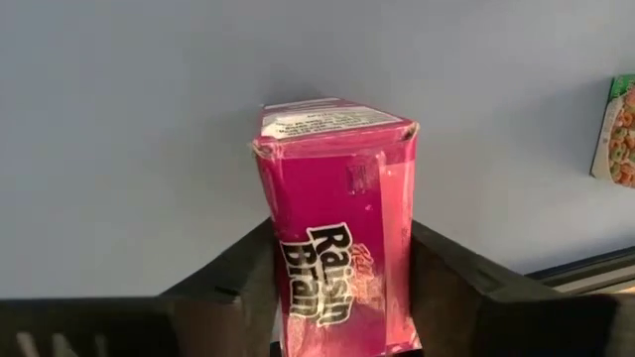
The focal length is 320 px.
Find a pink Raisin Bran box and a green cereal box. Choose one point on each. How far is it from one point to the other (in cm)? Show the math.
Pink Raisin Bran box: at (333, 147), depth ≈ 7.6 cm
Green cereal box: at (613, 162), depth ≈ 22.2 cm
Difference in the image plane ≈ 20.3 cm
Depth difference = 22.2 - 7.6 = 14.6 cm
Total distance = √(difference in the image plane² + depth difference²) = √(20.3² + 14.6²) = 25.0 cm
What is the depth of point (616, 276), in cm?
25.7
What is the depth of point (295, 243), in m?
0.082
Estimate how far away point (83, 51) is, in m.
0.181
